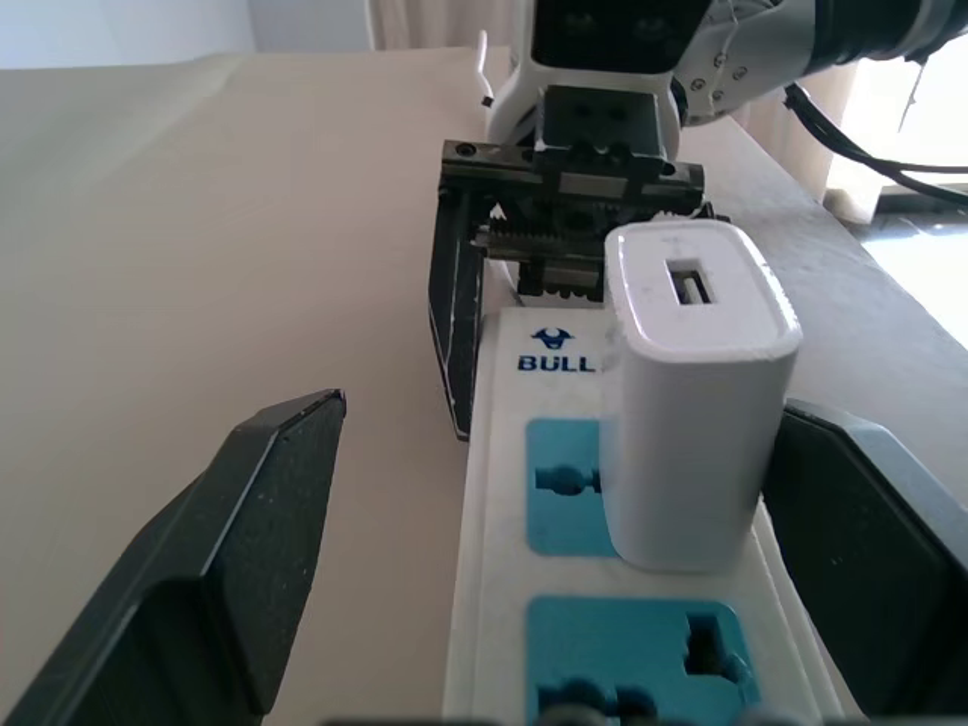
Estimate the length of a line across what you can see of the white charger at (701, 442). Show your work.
Physical size ~ 5.9 cm
Edge pixels: (699, 571), (705, 220)
Size in the image = sqrt((705 - 699)**2 + (571 - 220)**2) = 351 px
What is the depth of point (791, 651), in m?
0.085
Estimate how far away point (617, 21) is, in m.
0.151
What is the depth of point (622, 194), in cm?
17.8
